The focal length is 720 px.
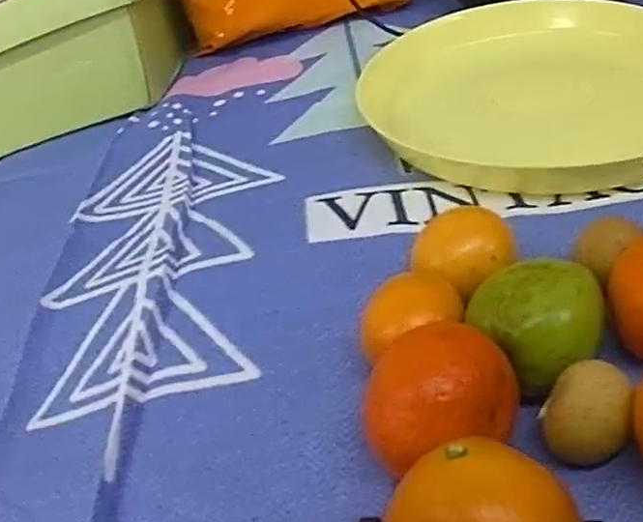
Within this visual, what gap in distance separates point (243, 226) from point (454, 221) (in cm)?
10.3

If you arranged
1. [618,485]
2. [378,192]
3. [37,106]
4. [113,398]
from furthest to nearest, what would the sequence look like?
[37,106], [378,192], [113,398], [618,485]

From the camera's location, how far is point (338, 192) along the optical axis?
0.316 m

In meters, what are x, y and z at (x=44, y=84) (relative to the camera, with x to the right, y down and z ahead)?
(-0.180, -0.115, 0.430)

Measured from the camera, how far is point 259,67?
462mm

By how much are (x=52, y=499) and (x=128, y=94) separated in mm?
291

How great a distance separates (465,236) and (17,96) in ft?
1.085

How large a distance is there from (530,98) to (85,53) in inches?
10.48

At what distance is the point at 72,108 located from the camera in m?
0.440

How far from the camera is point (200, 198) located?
34.4cm

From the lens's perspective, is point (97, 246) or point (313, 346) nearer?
point (313, 346)

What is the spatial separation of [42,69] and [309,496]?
34.6cm

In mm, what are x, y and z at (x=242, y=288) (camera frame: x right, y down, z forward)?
(-30, 10, 275)

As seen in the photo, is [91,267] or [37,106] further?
[37,106]

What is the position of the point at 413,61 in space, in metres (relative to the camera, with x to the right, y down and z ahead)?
(0.048, -0.113, 0.394)

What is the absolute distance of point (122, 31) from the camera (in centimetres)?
41.6

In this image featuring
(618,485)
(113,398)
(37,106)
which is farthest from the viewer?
(37,106)

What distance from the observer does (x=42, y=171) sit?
41.3 cm

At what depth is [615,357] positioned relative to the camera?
0.208 meters

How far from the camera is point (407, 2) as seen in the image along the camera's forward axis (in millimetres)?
502

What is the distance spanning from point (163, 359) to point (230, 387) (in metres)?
0.033

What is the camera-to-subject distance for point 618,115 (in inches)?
12.76

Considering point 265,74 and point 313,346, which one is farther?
point 265,74
